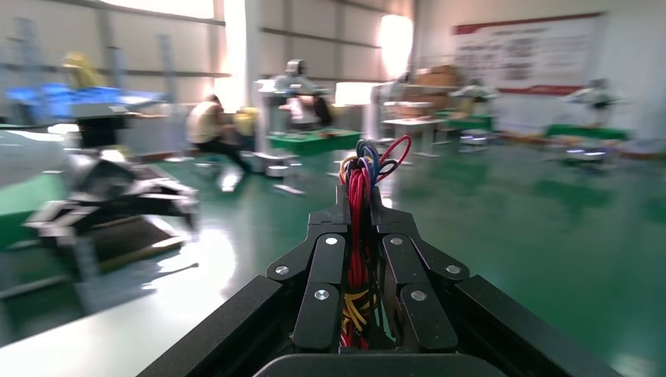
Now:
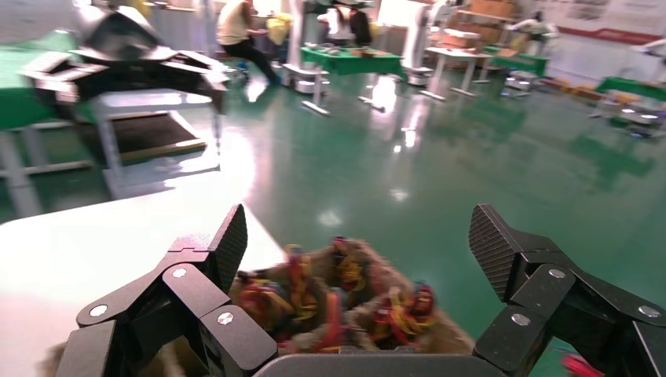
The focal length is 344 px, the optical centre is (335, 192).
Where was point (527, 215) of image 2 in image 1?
[508, 262]
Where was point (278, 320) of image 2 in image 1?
out of view
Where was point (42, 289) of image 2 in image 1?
out of view
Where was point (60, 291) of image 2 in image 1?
out of view
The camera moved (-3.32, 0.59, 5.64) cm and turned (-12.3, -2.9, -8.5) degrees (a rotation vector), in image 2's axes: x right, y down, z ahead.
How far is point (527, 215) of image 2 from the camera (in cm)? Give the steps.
Match in image 1: (508, 262)
Lens distortion: small
Without the rotation = (508, 262) rotated by (12.3, 2.9, 8.5) degrees = (518, 214)
Shift in x = 518 - 527 = -9 px, too small to triangulate
Depth by eye ≈ 251.7 cm
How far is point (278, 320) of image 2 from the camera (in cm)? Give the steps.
Match in image 1: out of view, so can't triangulate
Depth by eye ≈ 41.3 cm
